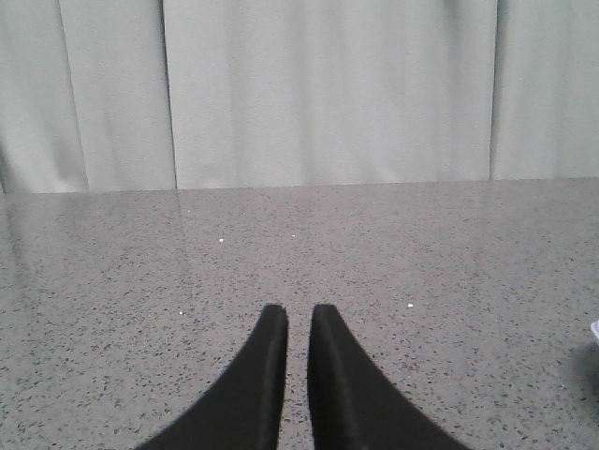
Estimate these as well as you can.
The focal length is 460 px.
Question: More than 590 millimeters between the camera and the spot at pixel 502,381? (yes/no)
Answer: no

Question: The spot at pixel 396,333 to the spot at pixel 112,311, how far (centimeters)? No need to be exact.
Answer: about 21 centimeters

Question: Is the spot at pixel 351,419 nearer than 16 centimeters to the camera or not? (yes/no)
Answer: yes

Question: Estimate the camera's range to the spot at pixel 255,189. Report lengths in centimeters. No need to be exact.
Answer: about 63 centimeters

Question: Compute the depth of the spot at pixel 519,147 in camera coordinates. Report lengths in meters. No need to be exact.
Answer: about 0.64 meters

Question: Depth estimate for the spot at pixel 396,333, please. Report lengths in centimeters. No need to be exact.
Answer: about 31 centimeters

